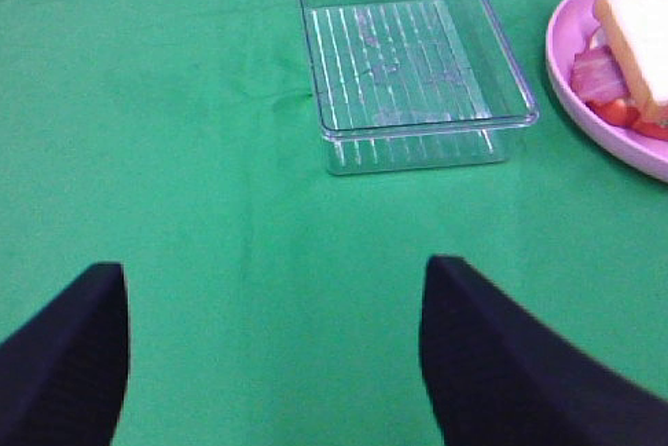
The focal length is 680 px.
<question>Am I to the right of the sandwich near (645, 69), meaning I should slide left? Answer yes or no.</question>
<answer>no</answer>
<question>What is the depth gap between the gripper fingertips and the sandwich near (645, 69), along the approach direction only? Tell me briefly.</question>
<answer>Looking down the gripper's axis, the fingertips are behind the sandwich near (645, 69) by 307 millimeters.</answer>
